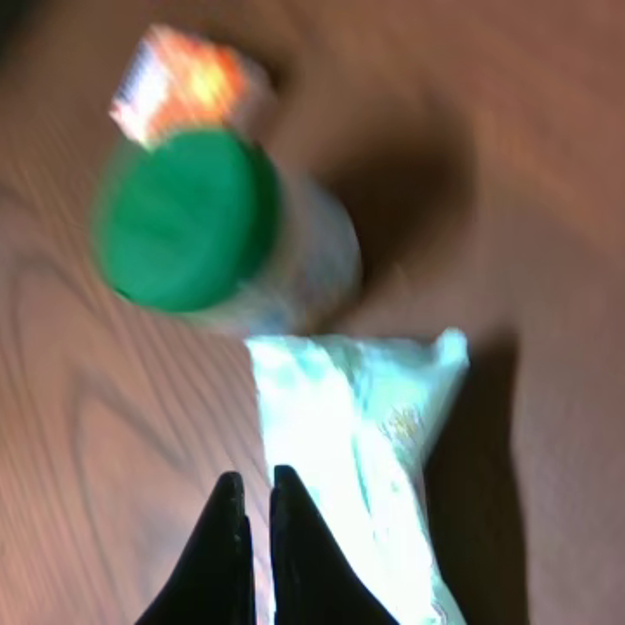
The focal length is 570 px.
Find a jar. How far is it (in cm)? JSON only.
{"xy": [224, 235], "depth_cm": 16.3}
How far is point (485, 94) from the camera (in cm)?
20.7
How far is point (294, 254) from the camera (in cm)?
18.5
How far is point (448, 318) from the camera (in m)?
0.200
